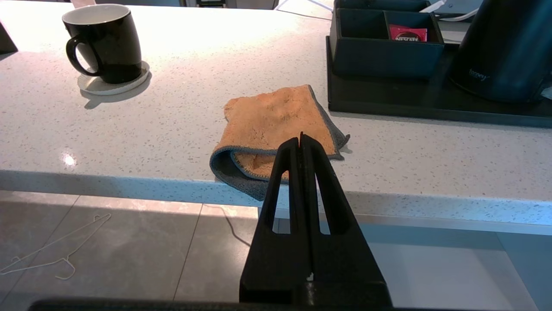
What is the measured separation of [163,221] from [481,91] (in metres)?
1.232

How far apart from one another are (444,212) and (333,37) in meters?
0.323

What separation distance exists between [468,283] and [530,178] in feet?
3.377

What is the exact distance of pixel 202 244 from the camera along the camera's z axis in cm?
117.5

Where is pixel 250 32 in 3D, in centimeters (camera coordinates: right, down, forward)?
(-5.5, -26.0, 56.9)

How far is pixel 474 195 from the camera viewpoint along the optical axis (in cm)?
28.7

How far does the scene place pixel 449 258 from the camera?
1.146 metres

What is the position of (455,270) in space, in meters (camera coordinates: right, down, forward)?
(0.723, 0.454, 1.114)

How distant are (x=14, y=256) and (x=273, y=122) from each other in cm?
143.0

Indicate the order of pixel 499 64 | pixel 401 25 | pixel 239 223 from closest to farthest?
pixel 499 64 → pixel 401 25 → pixel 239 223

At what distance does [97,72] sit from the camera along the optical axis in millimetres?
410

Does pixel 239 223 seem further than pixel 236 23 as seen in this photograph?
Yes

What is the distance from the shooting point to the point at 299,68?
46.8 cm

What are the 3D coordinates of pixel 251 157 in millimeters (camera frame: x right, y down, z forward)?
(-27, 0, 295)

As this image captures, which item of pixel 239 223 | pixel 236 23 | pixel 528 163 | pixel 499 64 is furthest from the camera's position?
pixel 239 223

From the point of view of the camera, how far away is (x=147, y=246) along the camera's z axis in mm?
1171

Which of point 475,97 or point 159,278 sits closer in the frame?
point 475,97

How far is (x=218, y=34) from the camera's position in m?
0.559

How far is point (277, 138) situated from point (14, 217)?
5.100 feet

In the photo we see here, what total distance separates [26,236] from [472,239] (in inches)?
76.28

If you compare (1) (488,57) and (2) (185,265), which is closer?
(1) (488,57)

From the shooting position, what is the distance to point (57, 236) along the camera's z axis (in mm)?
1197

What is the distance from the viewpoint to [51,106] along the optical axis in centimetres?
38.4
